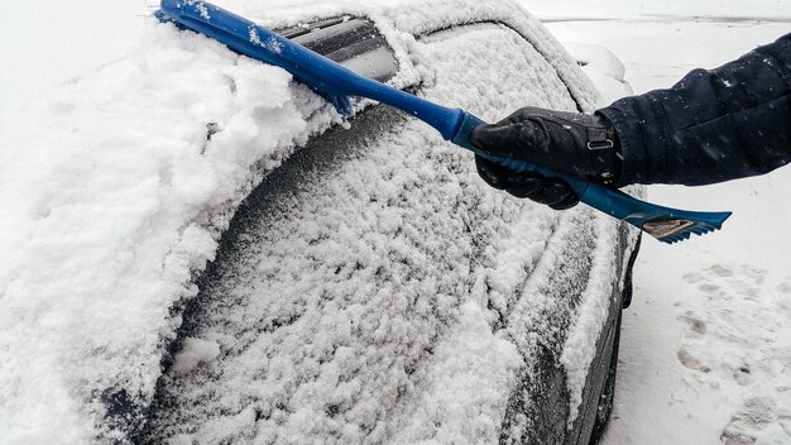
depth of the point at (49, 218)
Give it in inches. 17.9 in
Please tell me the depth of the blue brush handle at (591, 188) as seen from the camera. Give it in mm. 676 mm
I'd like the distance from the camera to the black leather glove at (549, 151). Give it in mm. 663 mm
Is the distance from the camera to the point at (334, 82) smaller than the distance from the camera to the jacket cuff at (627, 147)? yes
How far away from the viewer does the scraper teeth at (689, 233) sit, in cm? 71.4 cm
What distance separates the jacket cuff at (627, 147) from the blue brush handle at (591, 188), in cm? 6.2 cm
